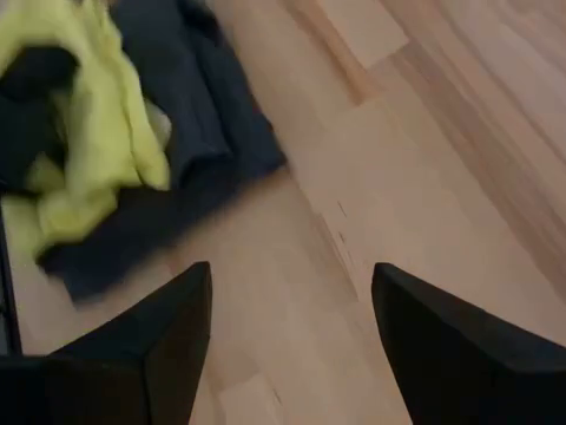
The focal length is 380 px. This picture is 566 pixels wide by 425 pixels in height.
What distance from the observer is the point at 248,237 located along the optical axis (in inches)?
12.63

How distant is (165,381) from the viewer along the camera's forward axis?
0.07 metres

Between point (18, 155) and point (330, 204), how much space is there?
0.23 meters

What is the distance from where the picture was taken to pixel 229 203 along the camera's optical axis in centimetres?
33.5

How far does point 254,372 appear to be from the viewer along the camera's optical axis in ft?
0.96

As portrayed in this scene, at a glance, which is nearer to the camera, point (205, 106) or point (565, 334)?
point (565, 334)

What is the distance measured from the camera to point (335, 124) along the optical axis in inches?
12.69

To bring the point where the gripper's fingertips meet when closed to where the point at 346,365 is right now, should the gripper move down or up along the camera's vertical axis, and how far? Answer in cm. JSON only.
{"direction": "down", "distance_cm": 8.9}

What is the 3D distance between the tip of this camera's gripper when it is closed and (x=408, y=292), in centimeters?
3.4

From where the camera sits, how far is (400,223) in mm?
287

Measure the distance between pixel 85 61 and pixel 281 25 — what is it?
18.1 centimetres

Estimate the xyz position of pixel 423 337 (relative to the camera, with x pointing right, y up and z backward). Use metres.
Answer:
(0.029, -0.026, -0.080)

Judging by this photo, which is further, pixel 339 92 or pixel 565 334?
pixel 339 92

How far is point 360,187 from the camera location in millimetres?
303

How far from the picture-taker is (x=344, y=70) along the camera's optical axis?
1.091ft

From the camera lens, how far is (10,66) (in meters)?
0.29

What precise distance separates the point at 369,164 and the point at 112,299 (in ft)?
0.85

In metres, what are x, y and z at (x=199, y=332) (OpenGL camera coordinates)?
(-0.020, -0.029, -0.091)

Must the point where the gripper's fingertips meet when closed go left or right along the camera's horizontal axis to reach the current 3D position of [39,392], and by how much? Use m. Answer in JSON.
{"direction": "left", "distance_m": 0.025}

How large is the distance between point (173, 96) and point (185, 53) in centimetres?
4.1

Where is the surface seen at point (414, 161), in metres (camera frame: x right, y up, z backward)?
(0.098, 0.038, -0.295)

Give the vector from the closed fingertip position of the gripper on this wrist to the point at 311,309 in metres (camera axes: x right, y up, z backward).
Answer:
(0.020, -0.054, -0.181)

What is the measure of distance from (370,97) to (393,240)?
11.9 cm

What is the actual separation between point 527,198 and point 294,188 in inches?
6.41
